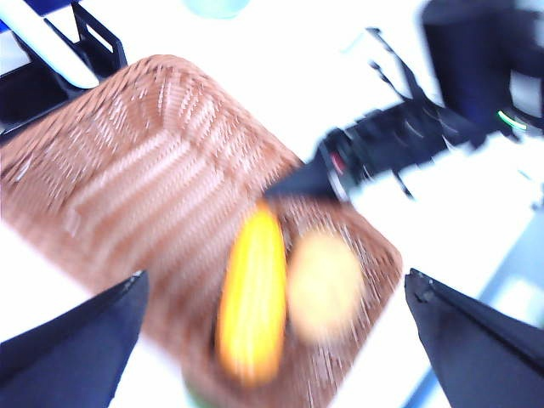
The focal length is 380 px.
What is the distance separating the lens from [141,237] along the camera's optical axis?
35.5 centimetres

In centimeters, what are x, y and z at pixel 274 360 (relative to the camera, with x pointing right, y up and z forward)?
(-0.3, -11.5, 28.4)

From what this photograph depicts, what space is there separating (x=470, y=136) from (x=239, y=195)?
0.22 metres

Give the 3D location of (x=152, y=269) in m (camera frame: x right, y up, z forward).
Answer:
(-0.112, -0.057, 0.345)

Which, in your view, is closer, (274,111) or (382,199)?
(382,199)

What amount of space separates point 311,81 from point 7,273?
48.2cm

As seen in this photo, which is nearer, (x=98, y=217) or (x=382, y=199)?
(x=98, y=217)

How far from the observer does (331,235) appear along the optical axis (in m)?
0.35

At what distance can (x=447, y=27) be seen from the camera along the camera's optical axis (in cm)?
22.4

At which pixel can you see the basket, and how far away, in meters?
(137,188), 0.376 meters

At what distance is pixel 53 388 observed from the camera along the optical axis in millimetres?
53

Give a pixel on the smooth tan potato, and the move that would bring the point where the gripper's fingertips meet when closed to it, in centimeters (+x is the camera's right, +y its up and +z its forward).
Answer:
[325, 285], offset (3.8, -3.9, 18.1)

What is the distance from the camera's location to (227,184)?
0.40 metres

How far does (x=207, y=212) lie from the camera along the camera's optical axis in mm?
384

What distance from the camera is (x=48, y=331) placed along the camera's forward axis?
3.22 inches

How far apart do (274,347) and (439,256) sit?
0.977 ft

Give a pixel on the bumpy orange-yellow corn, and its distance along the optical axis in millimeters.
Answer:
(251,293), 290 millimeters

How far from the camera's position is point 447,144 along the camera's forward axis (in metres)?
0.26

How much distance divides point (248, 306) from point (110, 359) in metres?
0.21

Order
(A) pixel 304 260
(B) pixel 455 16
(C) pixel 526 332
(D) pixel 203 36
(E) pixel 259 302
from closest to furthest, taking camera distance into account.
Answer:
(C) pixel 526 332 → (B) pixel 455 16 → (E) pixel 259 302 → (A) pixel 304 260 → (D) pixel 203 36
